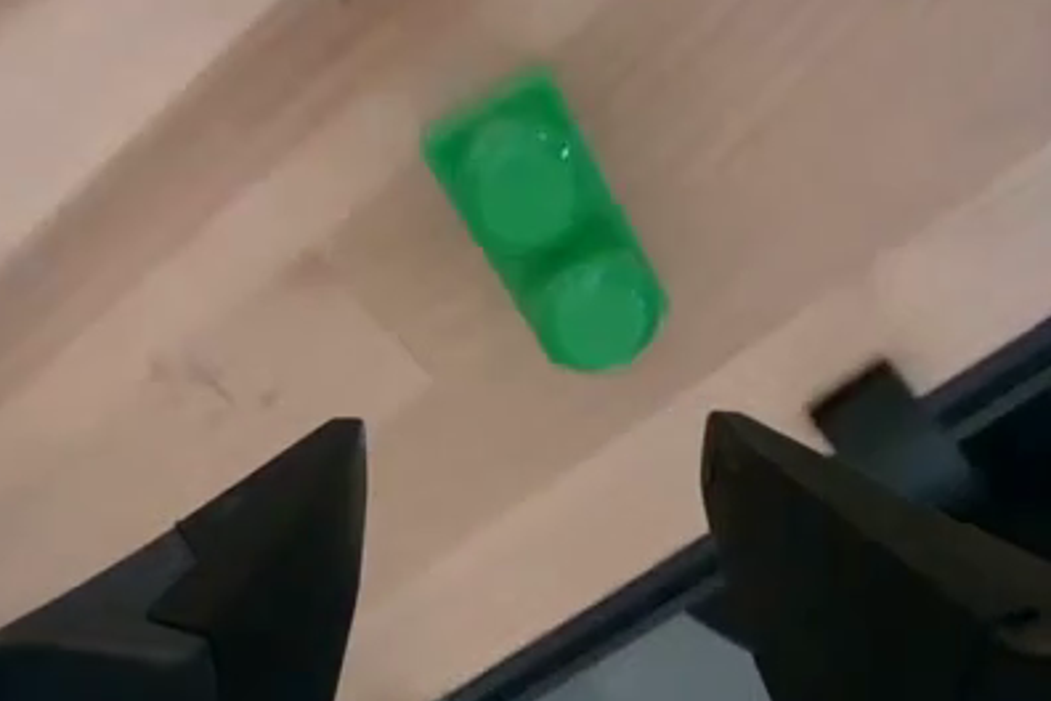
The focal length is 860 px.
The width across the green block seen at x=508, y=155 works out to 1.1 in.
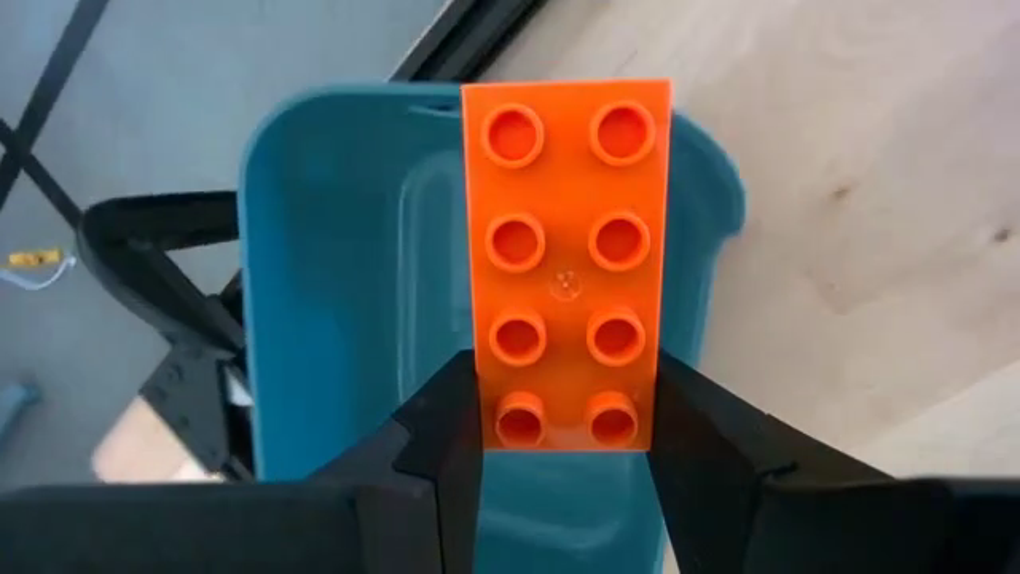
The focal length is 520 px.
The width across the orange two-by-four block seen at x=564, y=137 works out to 1.1 in.
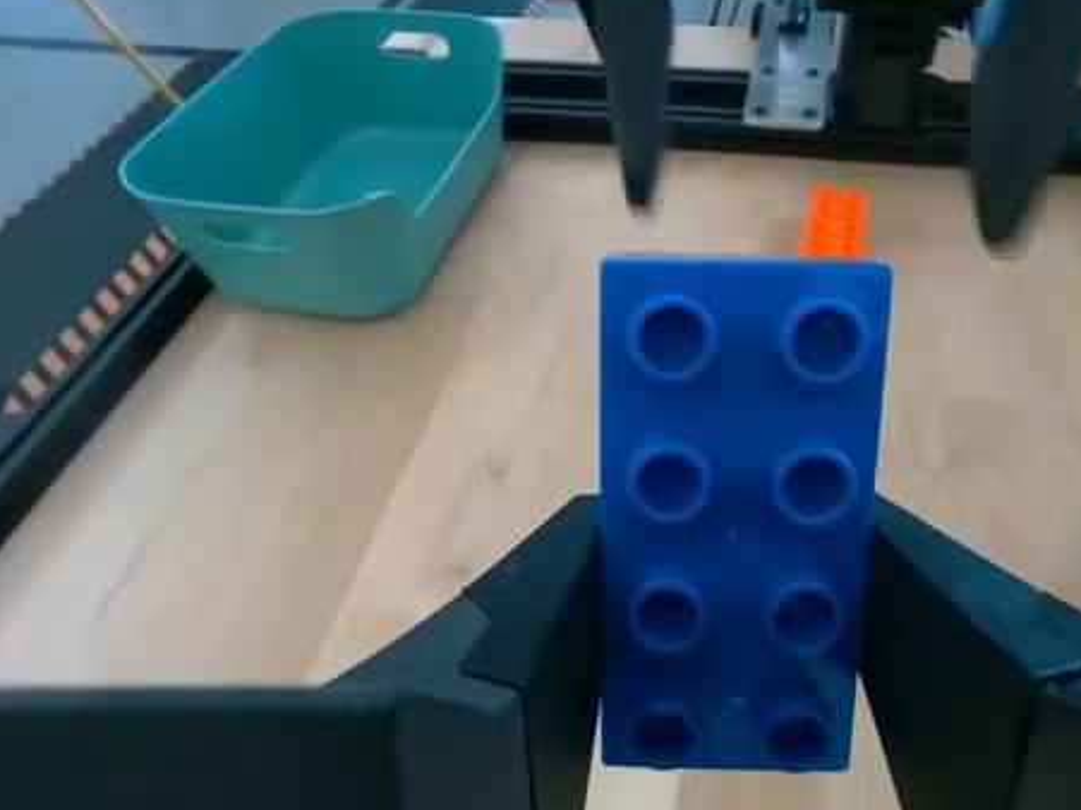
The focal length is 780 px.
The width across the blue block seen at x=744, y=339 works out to 1.2 in.
